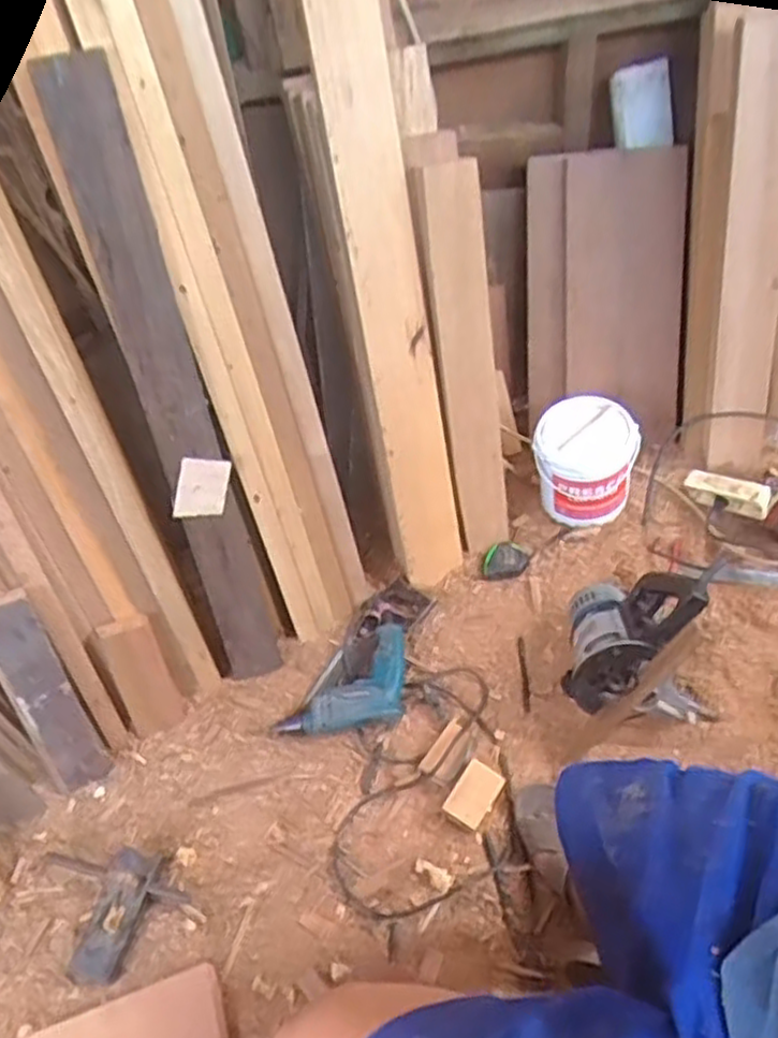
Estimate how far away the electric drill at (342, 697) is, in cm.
131.4
